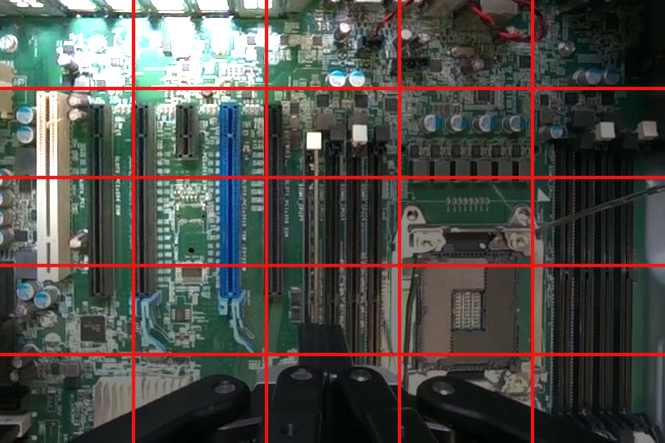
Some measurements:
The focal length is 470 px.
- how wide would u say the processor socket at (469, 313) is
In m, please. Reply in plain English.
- Width-wise, the processor socket at (469, 313) comes in at 0.049 m.
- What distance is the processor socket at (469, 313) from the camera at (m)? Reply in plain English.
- The distance between the lens and the processor socket at (469, 313) is 0.231 m.
